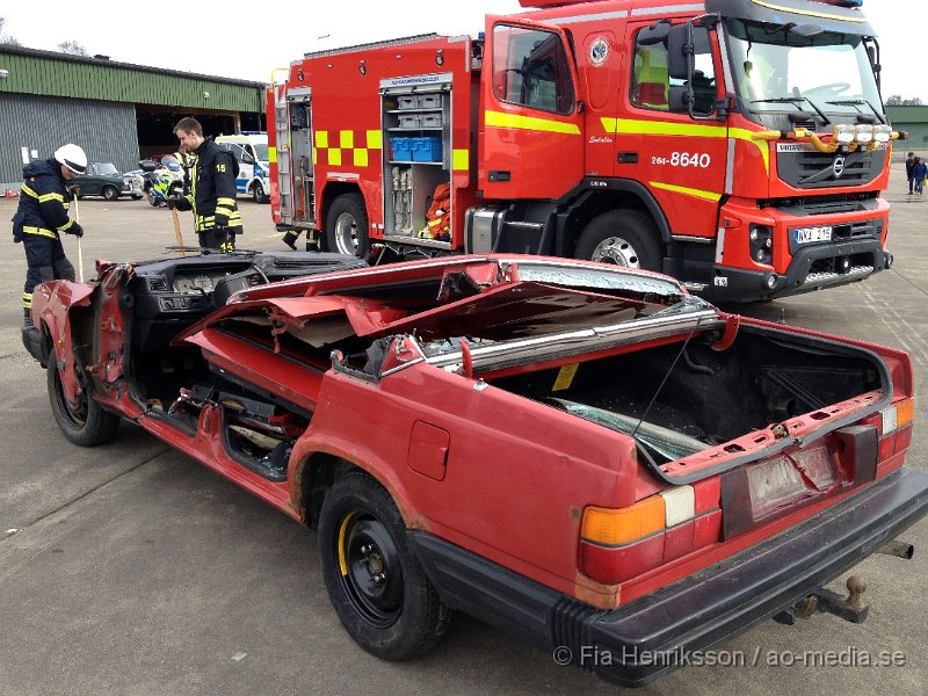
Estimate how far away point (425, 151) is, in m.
9.000
